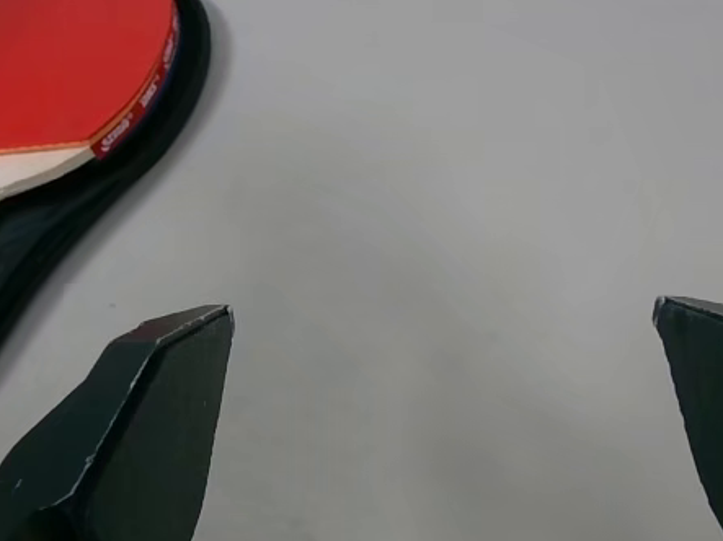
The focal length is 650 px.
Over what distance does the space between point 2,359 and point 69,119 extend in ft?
0.31

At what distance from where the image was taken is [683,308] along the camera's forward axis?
0.09 m

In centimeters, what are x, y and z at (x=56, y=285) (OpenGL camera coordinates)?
(-10.7, -0.5, -22.6)

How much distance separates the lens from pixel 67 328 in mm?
217

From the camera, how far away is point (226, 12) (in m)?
0.30

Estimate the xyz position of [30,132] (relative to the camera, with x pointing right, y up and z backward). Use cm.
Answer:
(-12.8, 5.3, -24.7)

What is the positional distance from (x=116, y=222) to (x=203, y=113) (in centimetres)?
6.0

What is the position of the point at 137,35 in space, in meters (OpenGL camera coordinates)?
(-0.095, 0.101, -0.273)

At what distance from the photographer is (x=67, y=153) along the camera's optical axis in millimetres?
238

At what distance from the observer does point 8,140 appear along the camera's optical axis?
245 mm

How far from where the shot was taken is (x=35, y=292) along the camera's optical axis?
0.737ft

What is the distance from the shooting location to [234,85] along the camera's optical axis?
0.895 feet

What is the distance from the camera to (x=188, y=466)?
0.08m

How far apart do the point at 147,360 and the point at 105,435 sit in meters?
0.01

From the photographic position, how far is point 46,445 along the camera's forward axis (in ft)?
0.21

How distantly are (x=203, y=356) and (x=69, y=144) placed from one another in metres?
0.18
